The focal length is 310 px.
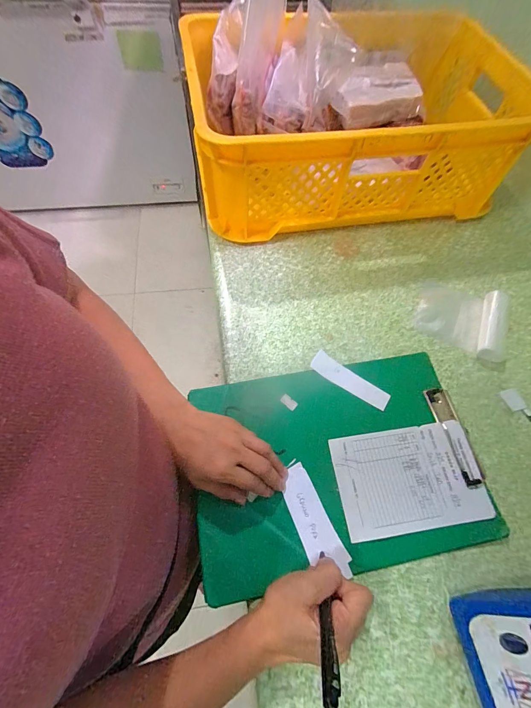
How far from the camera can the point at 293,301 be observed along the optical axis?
18.46 inches

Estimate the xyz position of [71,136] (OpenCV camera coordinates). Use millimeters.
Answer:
(-800, -901, 1301)

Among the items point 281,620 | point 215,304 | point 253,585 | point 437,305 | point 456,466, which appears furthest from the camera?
point 215,304

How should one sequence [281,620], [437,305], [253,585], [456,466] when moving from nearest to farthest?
1. [281,620]
2. [253,585]
3. [456,466]
4. [437,305]

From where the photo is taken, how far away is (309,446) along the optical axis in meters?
0.375

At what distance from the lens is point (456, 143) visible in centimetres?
43.3

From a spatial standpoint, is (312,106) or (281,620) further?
(312,106)

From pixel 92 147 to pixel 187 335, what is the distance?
35.32 inches

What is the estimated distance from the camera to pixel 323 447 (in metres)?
0.376

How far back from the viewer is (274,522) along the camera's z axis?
13.33 inches

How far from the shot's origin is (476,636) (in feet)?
0.922

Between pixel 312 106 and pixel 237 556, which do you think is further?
pixel 312 106

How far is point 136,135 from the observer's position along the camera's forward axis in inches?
52.70

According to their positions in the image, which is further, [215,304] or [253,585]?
[215,304]

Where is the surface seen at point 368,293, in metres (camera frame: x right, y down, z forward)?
(0.157, -0.092, 0.482)

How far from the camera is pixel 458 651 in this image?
0.300 m

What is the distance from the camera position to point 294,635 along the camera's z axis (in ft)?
0.832

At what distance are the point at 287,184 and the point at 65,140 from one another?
1.393 meters

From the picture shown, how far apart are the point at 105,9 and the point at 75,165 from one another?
582mm

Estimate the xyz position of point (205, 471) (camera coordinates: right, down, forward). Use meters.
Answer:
(-0.058, 0.112, 0.301)

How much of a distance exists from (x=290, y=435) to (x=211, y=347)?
100.3 centimetres

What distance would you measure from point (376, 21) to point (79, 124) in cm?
123.0

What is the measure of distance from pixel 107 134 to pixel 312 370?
148.3 cm
